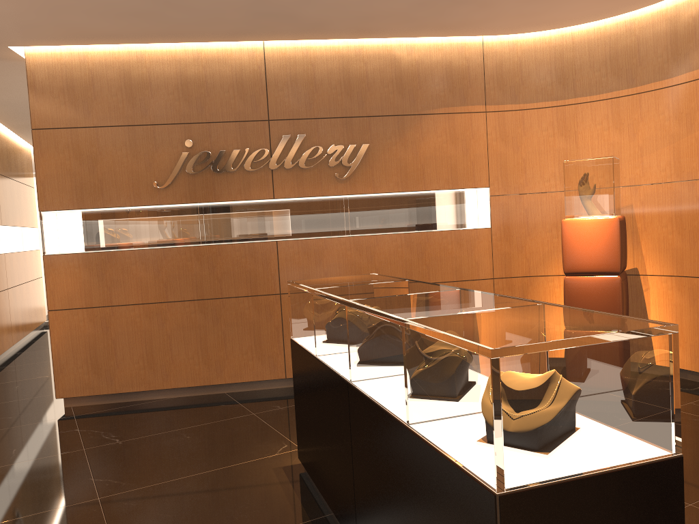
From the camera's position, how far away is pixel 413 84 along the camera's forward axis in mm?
5909

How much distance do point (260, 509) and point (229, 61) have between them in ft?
13.3

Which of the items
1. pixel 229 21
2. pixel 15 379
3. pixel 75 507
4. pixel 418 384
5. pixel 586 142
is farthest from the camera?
pixel 15 379

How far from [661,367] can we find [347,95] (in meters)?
4.64

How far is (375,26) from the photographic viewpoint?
17.7ft

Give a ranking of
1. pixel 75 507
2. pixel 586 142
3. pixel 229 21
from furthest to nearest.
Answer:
pixel 586 142
pixel 229 21
pixel 75 507

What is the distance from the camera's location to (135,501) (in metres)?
3.59

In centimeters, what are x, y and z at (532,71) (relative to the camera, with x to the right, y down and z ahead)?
(181, -187, 597)

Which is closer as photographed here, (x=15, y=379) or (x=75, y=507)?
(x=75, y=507)

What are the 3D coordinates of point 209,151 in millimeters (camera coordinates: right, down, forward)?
(-1316, -1046, 5707)

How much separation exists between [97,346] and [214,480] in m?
2.46

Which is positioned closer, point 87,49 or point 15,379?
point 87,49

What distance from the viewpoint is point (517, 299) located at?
239 cm

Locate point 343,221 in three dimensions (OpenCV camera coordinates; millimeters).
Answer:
(-57, -396, 5900)

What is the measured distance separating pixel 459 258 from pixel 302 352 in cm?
286

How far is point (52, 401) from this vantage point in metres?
5.96

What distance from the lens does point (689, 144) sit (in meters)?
5.17

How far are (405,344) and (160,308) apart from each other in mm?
4165

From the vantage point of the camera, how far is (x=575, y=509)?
1613 mm

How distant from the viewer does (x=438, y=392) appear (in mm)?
1836

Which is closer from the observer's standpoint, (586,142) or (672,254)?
(672,254)

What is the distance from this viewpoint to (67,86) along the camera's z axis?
552 centimetres

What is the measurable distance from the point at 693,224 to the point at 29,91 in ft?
19.6
